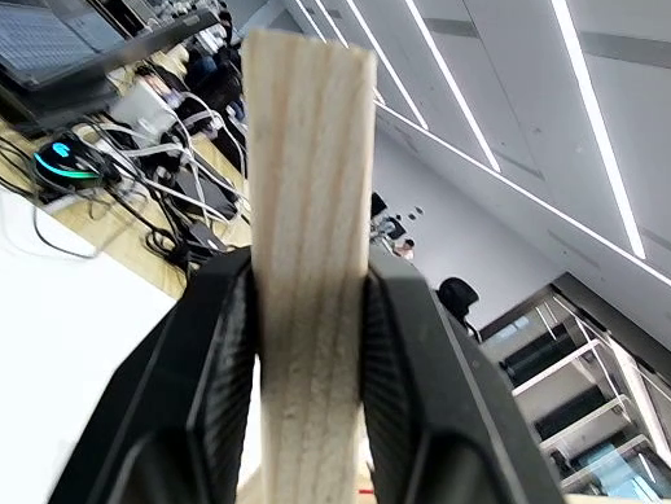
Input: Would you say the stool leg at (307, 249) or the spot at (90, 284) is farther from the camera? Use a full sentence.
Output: From the camera's viewpoint, the farther of the stool leg at (307, 249) and the spot at (90, 284) is the spot at (90, 284).
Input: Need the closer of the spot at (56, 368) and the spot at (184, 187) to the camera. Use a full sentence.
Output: Of the spot at (56, 368) and the spot at (184, 187), the shallower in depth is the spot at (56, 368).
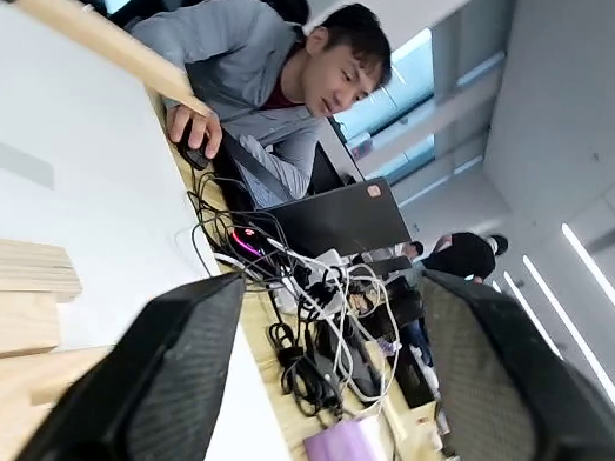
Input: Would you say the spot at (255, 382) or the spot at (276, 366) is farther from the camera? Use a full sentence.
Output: From the camera's viewpoint, the farther of the spot at (255, 382) and the spot at (276, 366) is the spot at (276, 366).
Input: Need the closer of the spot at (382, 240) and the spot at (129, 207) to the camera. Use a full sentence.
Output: Of the spot at (382, 240) and the spot at (129, 207), the shallower in depth is the spot at (129, 207).
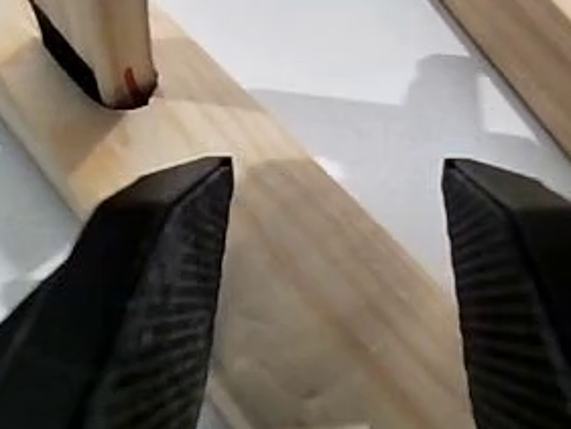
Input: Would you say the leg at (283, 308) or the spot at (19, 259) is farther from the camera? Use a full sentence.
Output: From the camera's viewpoint, the farther of the leg at (283, 308) and the spot at (19, 259) is the spot at (19, 259).
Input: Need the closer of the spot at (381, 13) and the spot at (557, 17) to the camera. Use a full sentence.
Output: Of the spot at (381, 13) and the spot at (557, 17), the shallower in depth is the spot at (557, 17).
